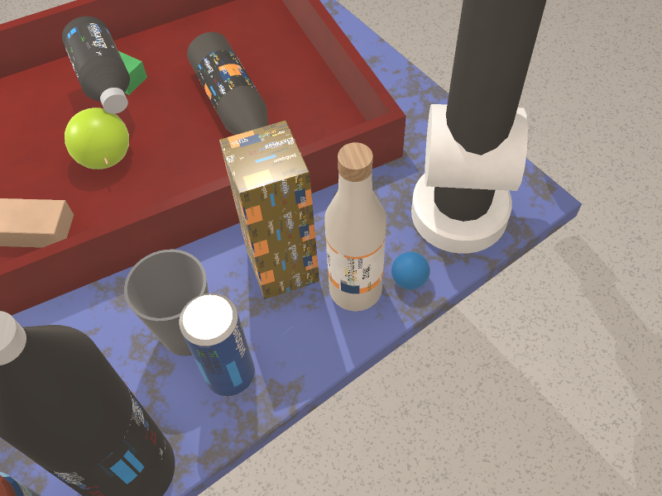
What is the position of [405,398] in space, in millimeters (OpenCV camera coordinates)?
(156, 312, 1446)

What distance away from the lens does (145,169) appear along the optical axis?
2.915 feet

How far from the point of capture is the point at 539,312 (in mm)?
1543

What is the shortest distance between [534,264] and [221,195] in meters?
1.021

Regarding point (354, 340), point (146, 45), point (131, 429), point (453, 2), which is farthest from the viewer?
point (453, 2)

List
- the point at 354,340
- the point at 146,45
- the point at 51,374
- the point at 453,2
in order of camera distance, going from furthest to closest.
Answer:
the point at 453,2
the point at 146,45
the point at 354,340
the point at 51,374

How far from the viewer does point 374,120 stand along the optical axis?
0.826 metres

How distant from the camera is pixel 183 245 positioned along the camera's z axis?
827 millimetres

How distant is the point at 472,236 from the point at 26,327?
487 millimetres

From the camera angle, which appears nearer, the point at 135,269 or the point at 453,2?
the point at 135,269

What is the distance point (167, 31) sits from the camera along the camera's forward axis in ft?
3.380

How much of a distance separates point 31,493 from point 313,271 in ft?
1.150

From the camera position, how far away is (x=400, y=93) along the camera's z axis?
0.951 meters

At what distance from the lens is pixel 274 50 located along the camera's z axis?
1000 millimetres

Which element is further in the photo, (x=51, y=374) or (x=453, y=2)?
(x=453, y=2)

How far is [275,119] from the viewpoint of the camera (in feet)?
3.046

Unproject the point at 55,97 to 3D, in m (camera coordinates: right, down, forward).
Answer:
(-0.381, -0.209, 0.964)

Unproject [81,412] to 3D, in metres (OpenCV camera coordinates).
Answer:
(-0.171, 0.112, 0.475)

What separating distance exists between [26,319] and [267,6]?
0.579 meters

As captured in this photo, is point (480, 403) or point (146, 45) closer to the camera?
point (146, 45)

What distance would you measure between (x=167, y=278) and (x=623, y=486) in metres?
1.047

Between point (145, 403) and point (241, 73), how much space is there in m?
0.432

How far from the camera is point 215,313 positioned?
62.7 cm
